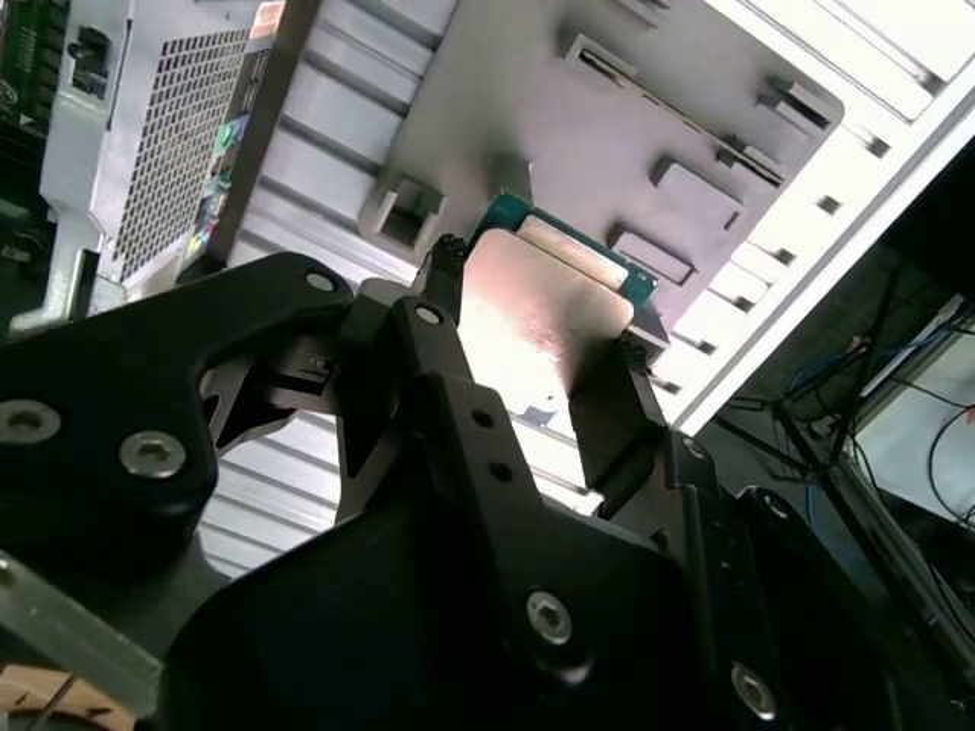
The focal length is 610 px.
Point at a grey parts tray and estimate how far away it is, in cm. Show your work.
Location: (637, 118)
Endpoints: (429, 71), (754, 224)
Span in pixels = sqrt((754 - 429)**2 + (224 - 71)**2) = 359 px
Physical span ~ 21.6 cm
Depth = focal length * physical span / span in pixels = 610 * 21.6 / 359 = 36.7 cm
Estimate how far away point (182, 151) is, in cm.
26.7
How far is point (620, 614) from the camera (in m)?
0.07
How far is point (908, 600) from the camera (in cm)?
96.2
